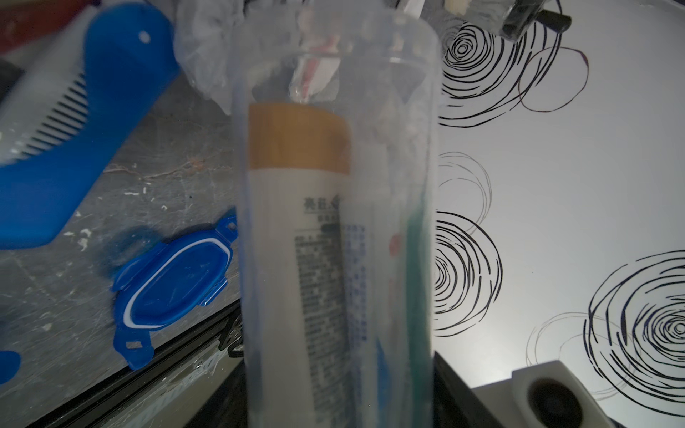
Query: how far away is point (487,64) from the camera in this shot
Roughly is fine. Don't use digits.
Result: five hundred twenty-eight millimetres
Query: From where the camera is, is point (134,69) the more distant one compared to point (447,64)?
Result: no
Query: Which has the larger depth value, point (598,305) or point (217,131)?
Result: point (598,305)
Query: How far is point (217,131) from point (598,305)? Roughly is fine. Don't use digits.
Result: seven hundred sixty-one millimetres
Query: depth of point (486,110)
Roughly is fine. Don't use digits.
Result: five hundred thirty-nine millimetres
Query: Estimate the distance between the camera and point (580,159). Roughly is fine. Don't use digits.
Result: four hundred ninety-three millimetres
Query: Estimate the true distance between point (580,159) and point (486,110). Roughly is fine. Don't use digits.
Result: two hundred six millimetres
